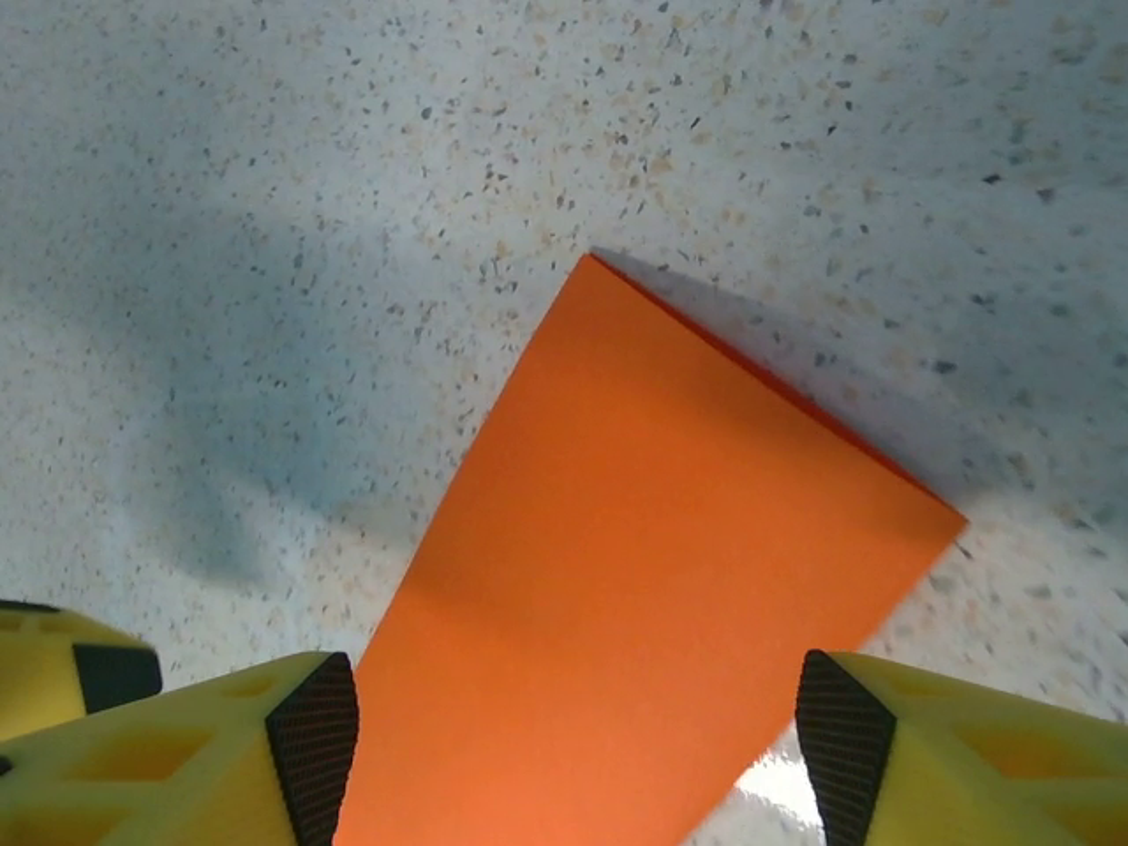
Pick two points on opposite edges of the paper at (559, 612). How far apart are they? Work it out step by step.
Physical size ≈ 9.8 cm
Opposite edges: (430, 527), (765, 749)
Size in pixels = √((765 − 430)² + (749 − 527)²) = 402 px
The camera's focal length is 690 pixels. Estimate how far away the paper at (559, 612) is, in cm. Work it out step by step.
Depth = focal length × physical size ÷ size in pixels = 690 × 9.8 ÷ 402 = 16.8 cm
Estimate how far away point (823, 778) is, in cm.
8.5
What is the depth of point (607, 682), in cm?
16.2
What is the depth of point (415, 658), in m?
0.19
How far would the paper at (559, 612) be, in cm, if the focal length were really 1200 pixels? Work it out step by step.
Depth = focal length × physical size ÷ size in pixels = 1200 × 9.8 ÷ 402 = 29.3 cm
